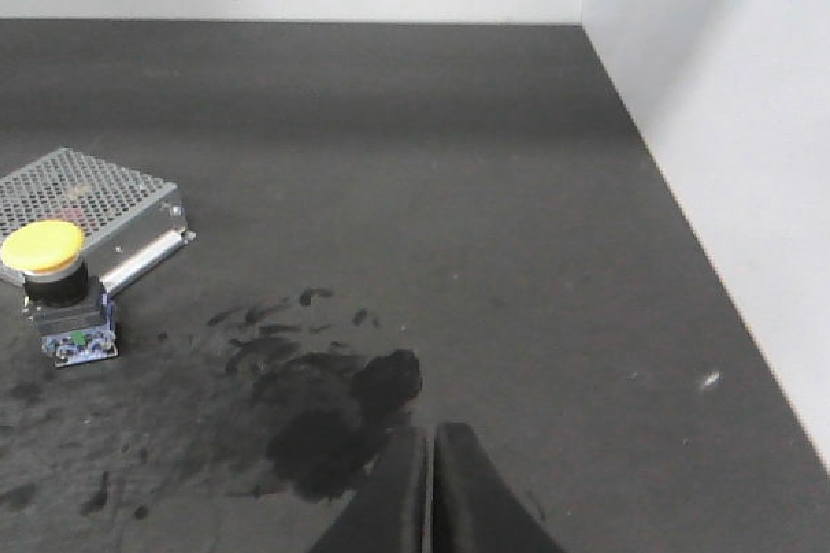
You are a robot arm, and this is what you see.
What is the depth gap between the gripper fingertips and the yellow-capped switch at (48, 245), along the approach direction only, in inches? 9.2
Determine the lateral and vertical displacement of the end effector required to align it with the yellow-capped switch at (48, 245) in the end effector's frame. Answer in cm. 18.9 to the left / 2.3 down
